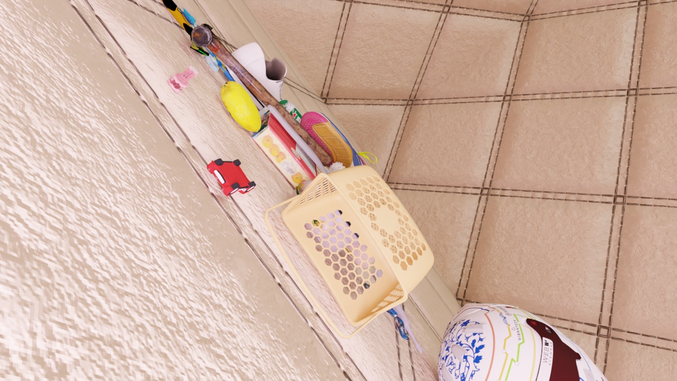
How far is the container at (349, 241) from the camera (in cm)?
61.9
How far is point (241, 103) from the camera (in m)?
0.777
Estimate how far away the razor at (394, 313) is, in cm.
86.1
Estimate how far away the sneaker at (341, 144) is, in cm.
99.8
